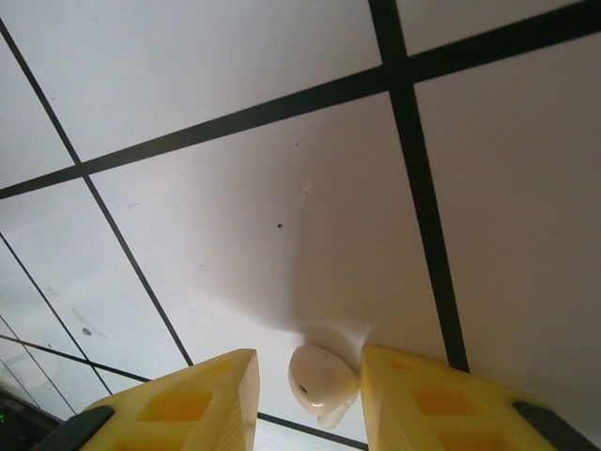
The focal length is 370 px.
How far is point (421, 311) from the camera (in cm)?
7.6
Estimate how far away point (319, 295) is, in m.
0.09
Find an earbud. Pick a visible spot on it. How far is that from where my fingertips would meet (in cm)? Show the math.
Where the fingertips would meet: pixel (308, 366), depth ≈ 9.3 cm
Earbud: pixel (324, 384), depth ≈ 9.4 cm
Ahead = object depth - fingertip depth = 9.4 - 9.3 = 0.1 cm
Right of the fingertips ≈ 0.4 cm
Down from the fingertips ≈ 0.5 cm
Straight-line distance = sqrt(ahead^2 + right^2 + down^2) = sqrt(0.1^2 + 0.4^2 + 0.5^2) = 0.6 cm
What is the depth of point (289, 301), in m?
0.10
